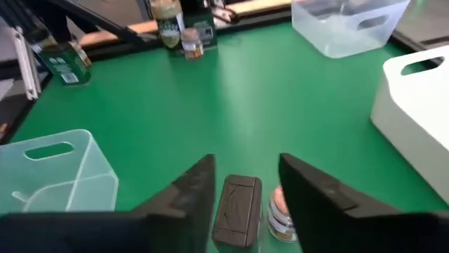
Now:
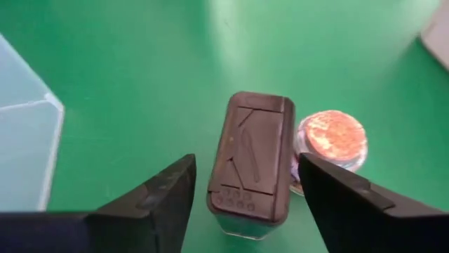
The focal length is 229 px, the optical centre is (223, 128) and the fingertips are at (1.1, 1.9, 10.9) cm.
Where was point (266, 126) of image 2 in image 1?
[244, 195]
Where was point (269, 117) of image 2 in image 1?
[246, 189]
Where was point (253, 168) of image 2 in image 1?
[236, 218]
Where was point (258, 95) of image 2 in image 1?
[240, 176]
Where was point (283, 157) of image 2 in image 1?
[253, 212]
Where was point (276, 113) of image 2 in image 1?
[250, 187]
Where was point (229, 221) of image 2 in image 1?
[223, 249]
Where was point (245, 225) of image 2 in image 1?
[231, 251]
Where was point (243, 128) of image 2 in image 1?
[232, 196]
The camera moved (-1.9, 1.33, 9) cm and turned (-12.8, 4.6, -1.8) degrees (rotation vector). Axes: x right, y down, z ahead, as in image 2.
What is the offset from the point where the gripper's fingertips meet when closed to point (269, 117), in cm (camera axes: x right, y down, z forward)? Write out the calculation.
In image 1: (246, 189)
Lens distortion: small
Corrected for the turn = (246, 189) rotated by (12.8, -4.6, 1.8) degrees = (226, 137)
Shift in x = 226 − 269 = -43 px
Pixels from centre = 226 − 223 = 3 px
Depth = (focal length × move right − pixels from centre × move ahead) ÷ shift = (229 × (-1.9) − 3 × 9) ÷ (-43) = (-435.1 − 27) ÷ (-43) = -462.1 ÷ (-43) = 10.7 cm
Right of the camera = (x − centre x) × depth ÷ focal length = (269 − 223) × 10.7 ÷ 229 = 2.1 cm
Down from the camera = (y − centre y) × depth ÷ focal length = (117 − 128) × 10.7 ÷ 229 = -0.5 cm
Offset = (right, down, depth) − fingertips = (2.1, -0.5, 10.7) − (1.1, 1.9, 10.9) = (1.0, -2.4, -0.2) cm
Between the fingers? no
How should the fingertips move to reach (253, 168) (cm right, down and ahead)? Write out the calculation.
In image 1: (236, 218)
Lens distortion: small
Corrected for the turn = (236, 218) rotated by (12.8, -4.6, 1.8) degrees = (215, 163)
Shift in x = 215 − 253 = -38 px
Pixels from centre = 215 − 223 = -8 px
Depth = (focal length × move right − pixels from centre × move ahead) ÷ shift = (229 × (-1.9) − (-8) × 9) ÷ (-38) = (-435.1 − (-72)) ÷ (-38) = -363.1 ÷ (-38) = 9.6 cm
Right of the camera = (x − centre x) × depth ÷ focal length = (253 − 223) × 9.6 ÷ 229 = 1.3 cm
Down from the camera = (y − centre y) × depth ÷ focal length = (168 − 128) × 9.6 ÷ 229 = 1.7 cm
Offset = (right, down, depth) − fingertips = (1.3, 1.7, 9.6) − (1.1, 1.9, 10.9) = (0.2, -0.2, -1.3) cm
Between the fingers? yes
